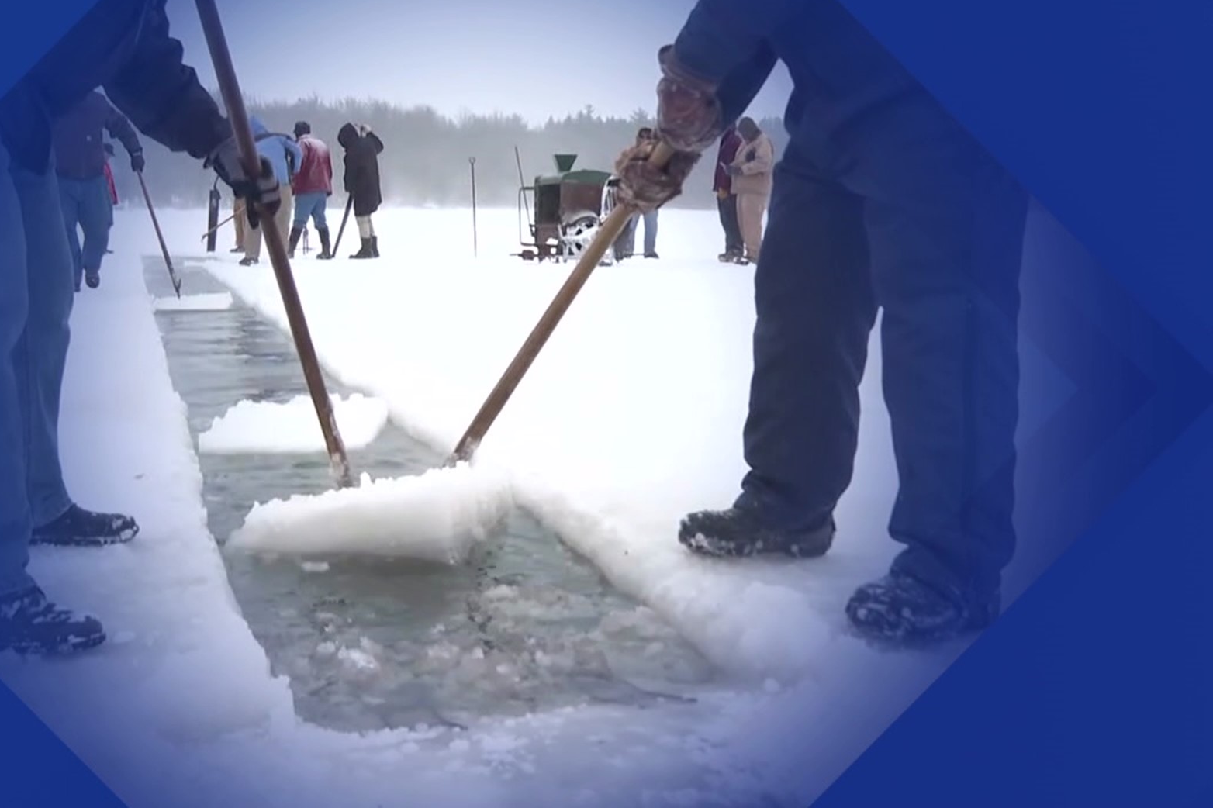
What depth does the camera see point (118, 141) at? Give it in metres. 2.93
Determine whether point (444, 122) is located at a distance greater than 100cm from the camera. yes
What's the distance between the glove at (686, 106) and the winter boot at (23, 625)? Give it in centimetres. 147
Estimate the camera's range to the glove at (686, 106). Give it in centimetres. 305
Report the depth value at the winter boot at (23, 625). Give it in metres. 2.59
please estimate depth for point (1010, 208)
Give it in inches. 99
